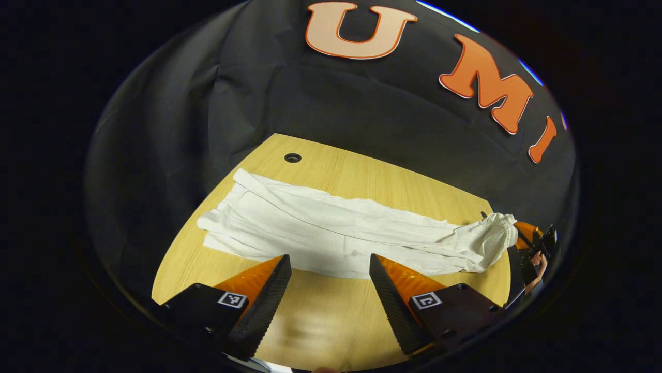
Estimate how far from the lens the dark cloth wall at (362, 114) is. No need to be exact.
~480 mm
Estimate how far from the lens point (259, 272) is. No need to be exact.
~103 mm
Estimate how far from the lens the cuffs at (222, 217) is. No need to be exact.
~297 mm
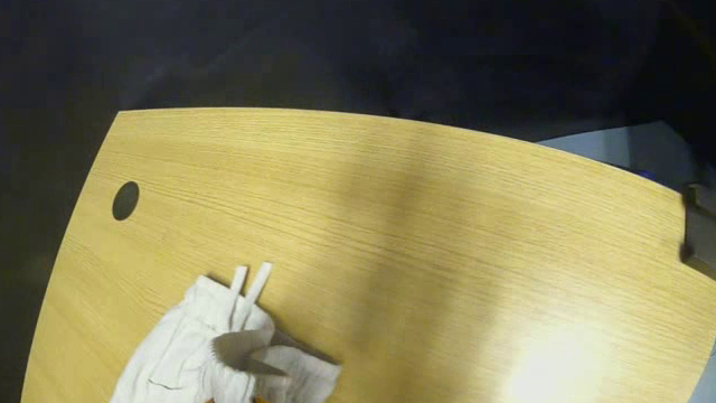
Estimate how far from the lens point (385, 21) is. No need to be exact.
~555 mm
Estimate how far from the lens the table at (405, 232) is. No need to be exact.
~248 mm
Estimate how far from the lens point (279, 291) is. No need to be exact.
~256 mm
